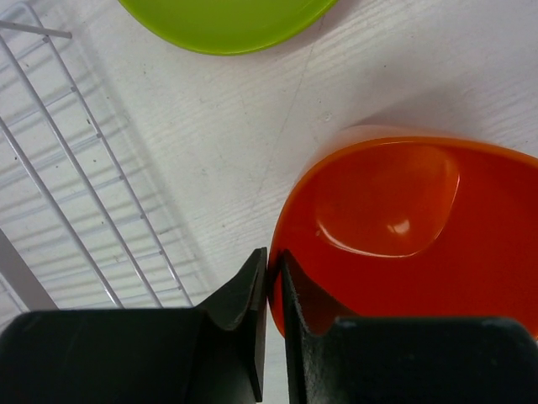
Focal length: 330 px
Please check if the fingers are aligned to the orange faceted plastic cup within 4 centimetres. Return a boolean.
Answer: False
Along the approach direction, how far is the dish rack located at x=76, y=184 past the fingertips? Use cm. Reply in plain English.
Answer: Counting only the direction the gripper points, the dish rack is ahead of the jaw tips by 9.5 centimetres.
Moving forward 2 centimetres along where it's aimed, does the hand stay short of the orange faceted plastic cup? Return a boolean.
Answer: True
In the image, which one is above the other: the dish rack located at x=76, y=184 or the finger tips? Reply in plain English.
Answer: The dish rack located at x=76, y=184 appears above the finger tips in the image.
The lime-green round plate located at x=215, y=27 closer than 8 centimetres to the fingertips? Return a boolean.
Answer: False
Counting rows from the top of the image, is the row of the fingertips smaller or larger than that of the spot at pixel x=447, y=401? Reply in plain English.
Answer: The row number is smaller for the fingertips.
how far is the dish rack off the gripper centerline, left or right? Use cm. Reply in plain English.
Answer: The lateral shift required before the jaws line up with the dish rack is 15.4 centimetres left.
